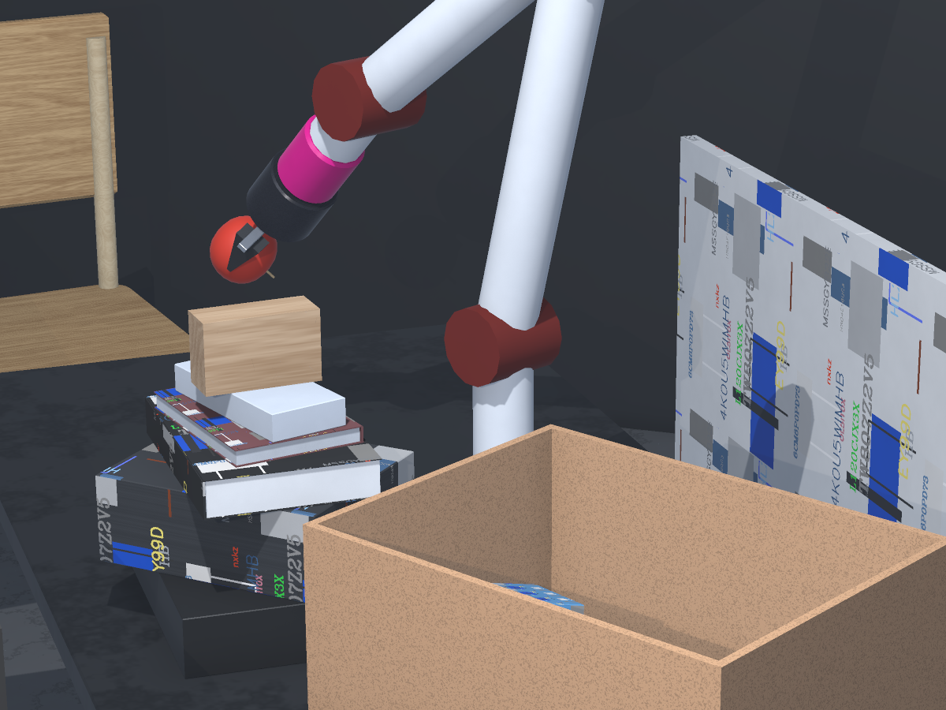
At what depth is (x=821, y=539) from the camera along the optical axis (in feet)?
6.749

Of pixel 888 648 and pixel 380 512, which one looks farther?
pixel 380 512

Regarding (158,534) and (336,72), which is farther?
(336,72)

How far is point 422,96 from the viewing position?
7.965ft

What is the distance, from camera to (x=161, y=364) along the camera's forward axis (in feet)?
9.625

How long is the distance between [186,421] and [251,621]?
0.622ft

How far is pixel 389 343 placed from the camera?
2999mm

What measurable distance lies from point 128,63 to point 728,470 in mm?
1887

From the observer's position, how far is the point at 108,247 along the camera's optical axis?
3.689 m

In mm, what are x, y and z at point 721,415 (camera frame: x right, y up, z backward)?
(294, -71, -3079)

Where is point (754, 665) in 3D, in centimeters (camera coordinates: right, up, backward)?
(19.4, -21.4, -179.8)

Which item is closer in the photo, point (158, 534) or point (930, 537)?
point (930, 537)

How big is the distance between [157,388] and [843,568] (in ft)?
3.393

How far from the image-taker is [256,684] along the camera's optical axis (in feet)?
7.024

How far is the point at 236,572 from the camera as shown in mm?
2187

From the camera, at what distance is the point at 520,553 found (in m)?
2.224

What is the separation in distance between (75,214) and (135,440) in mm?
2093
